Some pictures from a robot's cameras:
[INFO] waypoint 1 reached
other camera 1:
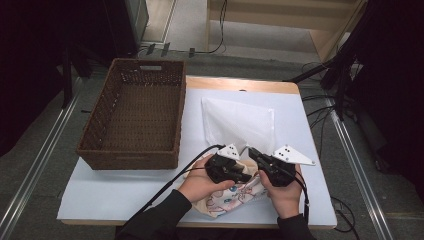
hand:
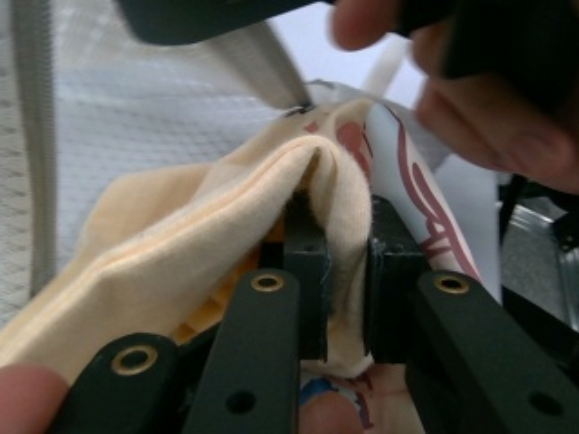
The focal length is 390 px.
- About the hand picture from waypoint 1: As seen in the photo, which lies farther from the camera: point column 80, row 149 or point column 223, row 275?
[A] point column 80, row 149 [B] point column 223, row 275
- A
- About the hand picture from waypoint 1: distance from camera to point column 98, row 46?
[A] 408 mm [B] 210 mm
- B
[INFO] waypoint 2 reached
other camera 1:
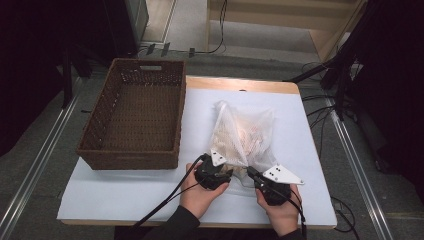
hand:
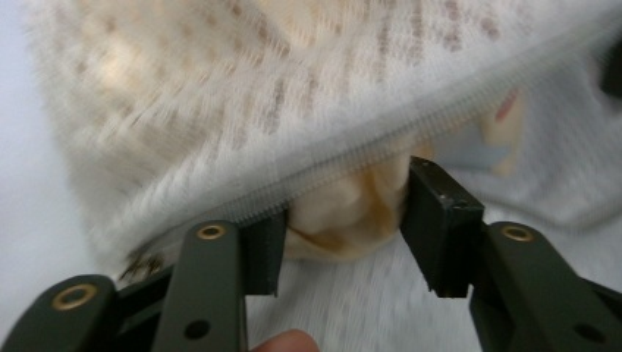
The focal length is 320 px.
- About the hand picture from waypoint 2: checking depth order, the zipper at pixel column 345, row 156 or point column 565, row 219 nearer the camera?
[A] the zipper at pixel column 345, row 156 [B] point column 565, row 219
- A
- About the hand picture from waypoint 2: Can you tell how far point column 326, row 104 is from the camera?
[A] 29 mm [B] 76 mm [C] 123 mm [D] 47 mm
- B
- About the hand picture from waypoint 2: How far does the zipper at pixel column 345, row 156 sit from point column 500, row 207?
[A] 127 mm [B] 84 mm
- B
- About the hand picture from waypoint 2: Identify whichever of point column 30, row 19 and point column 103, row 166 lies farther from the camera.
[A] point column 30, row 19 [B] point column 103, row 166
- A
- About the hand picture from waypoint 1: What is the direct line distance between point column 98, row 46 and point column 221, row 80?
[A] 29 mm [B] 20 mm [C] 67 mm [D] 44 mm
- C
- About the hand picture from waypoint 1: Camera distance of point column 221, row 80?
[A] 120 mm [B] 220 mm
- B
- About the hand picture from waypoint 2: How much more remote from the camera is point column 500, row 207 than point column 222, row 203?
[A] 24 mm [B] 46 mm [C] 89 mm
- B
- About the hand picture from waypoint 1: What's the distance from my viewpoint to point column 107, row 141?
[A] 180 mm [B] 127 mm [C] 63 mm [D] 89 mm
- A
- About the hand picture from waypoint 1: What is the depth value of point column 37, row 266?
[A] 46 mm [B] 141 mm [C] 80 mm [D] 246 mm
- B
